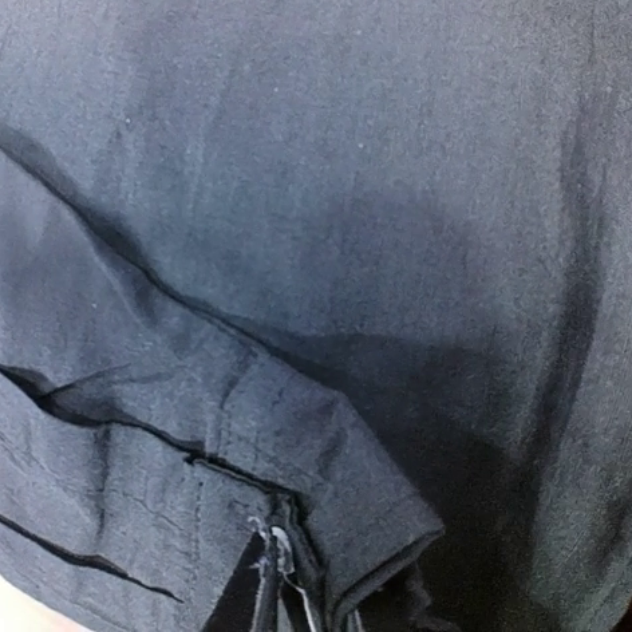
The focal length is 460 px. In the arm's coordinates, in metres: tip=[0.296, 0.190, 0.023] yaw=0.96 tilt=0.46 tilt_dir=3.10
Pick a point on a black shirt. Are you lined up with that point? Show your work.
Black shirt: at (305, 431)
Going straight down, the gripper lands at: (310, 541)
Error right in the image ≈ 0.000 m
Error up in the image ≈ 0.028 m
Image right, in the arm's axes = (cos(yaw), sin(yaw)) = (cos(0.96), sin(0.96)) = (0.574, 0.819)
Image up, in the arm's axes = (-sin(yaw), cos(yaw)) = (-0.819, 0.574)
Move = error right × image right + error up × image up = 0.000 × (0.574, 0.819) + 0.028 × (-0.819, 0.574) = (-0.023, 0.016) m
New position = tip + move = (0.296, 0.190) + (-0.023, 0.016) = (0.273, 0.206) m
Distance to move = √((-0.023)² + 0.016²) = 0.028 m
Lined up (within 0.02 m)? 0.028 ≥ 0.02, so no
